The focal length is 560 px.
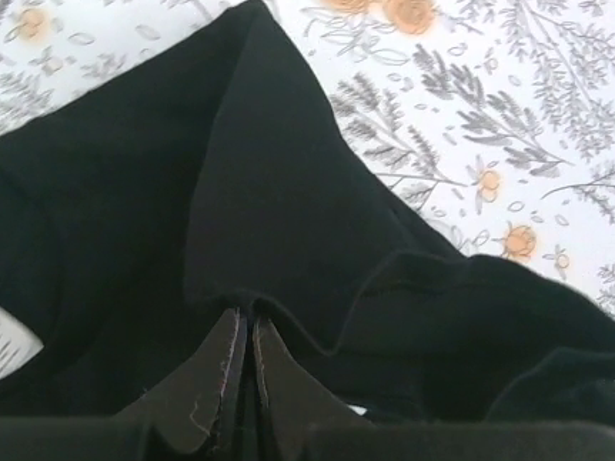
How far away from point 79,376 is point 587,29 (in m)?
0.348

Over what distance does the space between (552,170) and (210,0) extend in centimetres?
21.4

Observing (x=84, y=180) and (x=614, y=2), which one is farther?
(x=614, y=2)

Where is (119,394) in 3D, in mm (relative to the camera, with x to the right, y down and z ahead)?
(-86, 75, 246)

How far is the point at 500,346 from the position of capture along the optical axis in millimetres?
303

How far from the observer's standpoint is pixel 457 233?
315 millimetres

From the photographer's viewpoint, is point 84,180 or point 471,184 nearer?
point 84,180

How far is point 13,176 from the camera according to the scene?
236 millimetres

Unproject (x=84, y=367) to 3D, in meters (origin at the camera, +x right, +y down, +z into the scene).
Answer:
(-0.103, 0.063, 0.246)

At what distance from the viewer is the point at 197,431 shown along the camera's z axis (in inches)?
2.81

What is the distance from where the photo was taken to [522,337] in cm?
30.7

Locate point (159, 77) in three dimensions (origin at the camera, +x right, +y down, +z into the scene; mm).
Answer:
(-71, -73, 266)

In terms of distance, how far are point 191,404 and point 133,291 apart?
0.605 ft

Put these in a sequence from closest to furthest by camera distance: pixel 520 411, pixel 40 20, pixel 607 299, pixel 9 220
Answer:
pixel 9 220
pixel 40 20
pixel 520 411
pixel 607 299

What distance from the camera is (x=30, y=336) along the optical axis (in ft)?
0.790

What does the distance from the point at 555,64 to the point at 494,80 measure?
0.144 ft

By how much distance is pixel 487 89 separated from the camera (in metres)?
0.331

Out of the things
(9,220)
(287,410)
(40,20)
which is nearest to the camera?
(287,410)

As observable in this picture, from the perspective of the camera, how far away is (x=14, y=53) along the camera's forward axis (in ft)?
0.832

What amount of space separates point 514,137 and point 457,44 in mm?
61

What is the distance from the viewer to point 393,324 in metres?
0.287

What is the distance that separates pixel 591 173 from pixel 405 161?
0.392ft
